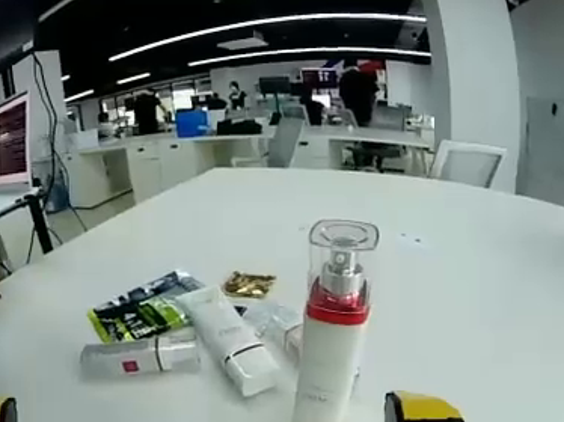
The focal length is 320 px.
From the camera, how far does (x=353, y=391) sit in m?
0.257

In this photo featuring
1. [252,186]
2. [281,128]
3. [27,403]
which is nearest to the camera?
[27,403]

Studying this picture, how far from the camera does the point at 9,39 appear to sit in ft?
1.286

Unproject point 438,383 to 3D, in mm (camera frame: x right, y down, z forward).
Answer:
(167, 157, 257)

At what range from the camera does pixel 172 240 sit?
0.592 m

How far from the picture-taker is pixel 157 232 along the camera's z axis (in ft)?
2.082

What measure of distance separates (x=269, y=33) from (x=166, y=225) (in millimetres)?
6025

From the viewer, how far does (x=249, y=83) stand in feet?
19.340

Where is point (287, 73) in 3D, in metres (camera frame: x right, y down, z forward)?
(0.230, -2.692, 5.868)

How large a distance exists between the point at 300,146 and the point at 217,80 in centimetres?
414.3

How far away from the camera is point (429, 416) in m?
0.076

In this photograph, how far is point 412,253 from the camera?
523 mm

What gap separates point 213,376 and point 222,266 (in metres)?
0.230

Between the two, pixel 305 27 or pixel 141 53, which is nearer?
pixel 141 53

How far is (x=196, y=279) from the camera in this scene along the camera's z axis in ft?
1.471

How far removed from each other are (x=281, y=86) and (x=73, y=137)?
3.575 metres

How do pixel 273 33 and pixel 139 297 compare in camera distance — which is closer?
pixel 139 297

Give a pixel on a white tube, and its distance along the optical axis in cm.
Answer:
(226, 338), 28.7 cm
